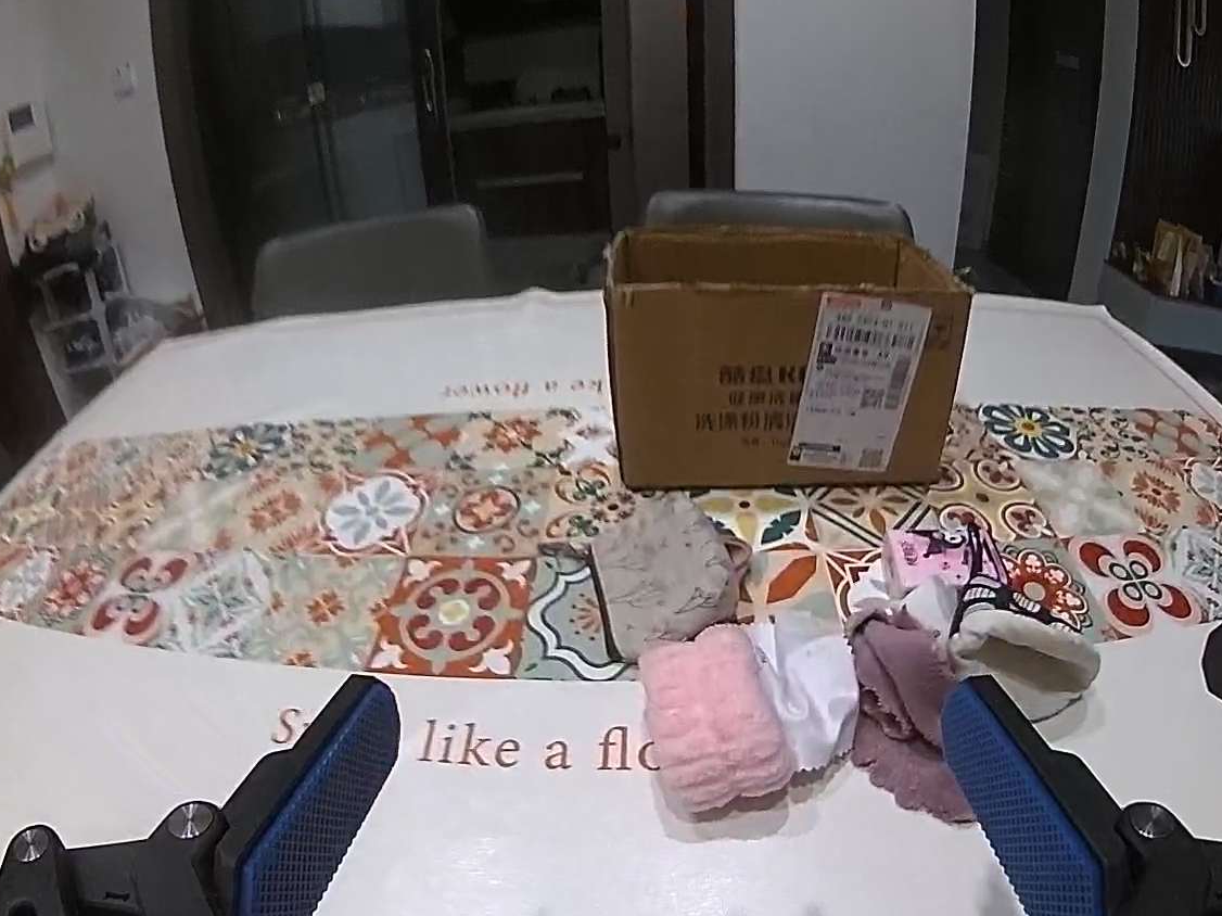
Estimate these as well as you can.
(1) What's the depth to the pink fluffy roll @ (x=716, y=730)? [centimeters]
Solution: Estimated at 25.8 cm.
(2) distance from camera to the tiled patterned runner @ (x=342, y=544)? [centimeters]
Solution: Its depth is about 43.0 cm.
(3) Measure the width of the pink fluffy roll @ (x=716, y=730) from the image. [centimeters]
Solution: 5.0 cm or so.
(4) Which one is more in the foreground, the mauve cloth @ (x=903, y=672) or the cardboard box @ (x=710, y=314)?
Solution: The mauve cloth is nearer the lens.
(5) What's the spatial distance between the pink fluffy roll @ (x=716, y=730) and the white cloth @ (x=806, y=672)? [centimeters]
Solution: Around 6.7 cm.
